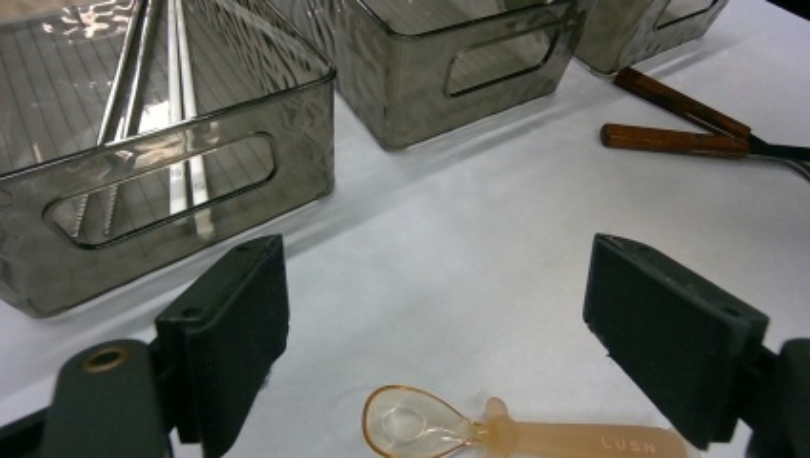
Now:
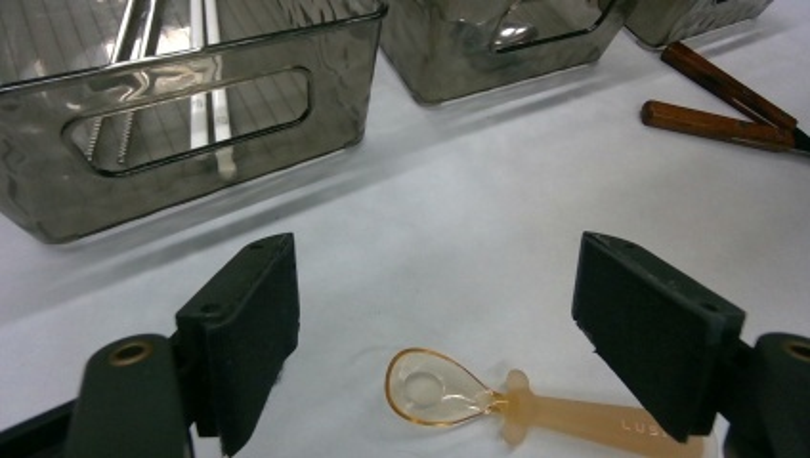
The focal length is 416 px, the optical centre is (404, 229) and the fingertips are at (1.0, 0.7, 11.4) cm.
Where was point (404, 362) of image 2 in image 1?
[382, 400]
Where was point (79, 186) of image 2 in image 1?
[65, 260]
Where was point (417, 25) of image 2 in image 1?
[374, 80]
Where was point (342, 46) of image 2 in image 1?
[302, 109]
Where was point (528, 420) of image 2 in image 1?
[509, 448]
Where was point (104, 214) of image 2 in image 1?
[90, 284]
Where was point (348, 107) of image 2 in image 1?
[317, 161]
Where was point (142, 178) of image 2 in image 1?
[125, 247]
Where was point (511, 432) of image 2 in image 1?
out of view
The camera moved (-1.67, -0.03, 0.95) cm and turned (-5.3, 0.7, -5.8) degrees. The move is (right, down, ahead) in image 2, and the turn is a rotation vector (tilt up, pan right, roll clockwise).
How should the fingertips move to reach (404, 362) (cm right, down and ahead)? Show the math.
Same point in image 1: (382, 400)
Lens distortion: small
With the camera's turn undone = (382, 400) rotated by (5.3, -0.7, 5.8) degrees = (363, 354)
Shift in x = 363 - 404 = -41 px
Pixels from centre = 363 - 404 = -41 px
Depth = (focal length * move right - pixels from centre * move ahead) / shift = (416 * (-1.67) - (-41) * 0.95) / (-41) = (-694.72 - (-38.95)) / (-41) = -655.77 / (-41) = 16.0 cm
Right of the camera = (x - centre x) * depth / focal length = (404 - 404) * 16.0 / 416 = 0.0 cm
Down from the camera = (y - centre y) * depth / focal length = (362 - 229) * 16.0 / 416 = 5.1 cm
From the fingertips = (right, down, depth) - fingertips = (0.0, 5.1, 16.0) - (1.0, 0.7, 11.4) = (-1.0, 4.4, 4.6) cm
Between the fingers? no
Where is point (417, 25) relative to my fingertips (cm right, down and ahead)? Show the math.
Same point in image 1: (374, 80)
Lens distortion: small
With the camera's turn undone = (374, 80) rotated by (5.3, -0.7, 5.8) degrees = (385, 32)
Shift in x = 385 - 417 = -32 px
Pixels from centre = 385 - 404 = -19 px
Depth = (focal length * move right - pixels from centre * move ahead) / shift = (416 * (-1.67) - (-19) * 0.95) / (-32) = (-694.72 - (-18.05)) / (-32) = -676.67 / (-32) = 21.1 cm
Right of the camera = (x - centre x) * depth / focal length = (417 - 404) * 21.1 / 416 = 0.7 cm
Down from the camera = (y - centre y) * depth / focal length = (25 - 229) * 21.1 / 416 = -10.3 cm
From the fingertips = (right, down, depth) - fingertips = (0.7, -10.3, 21.1) - (1.0, 0.7, 11.4) = (-0.3, -11.0, 9.7) cm
Between the fingers? no
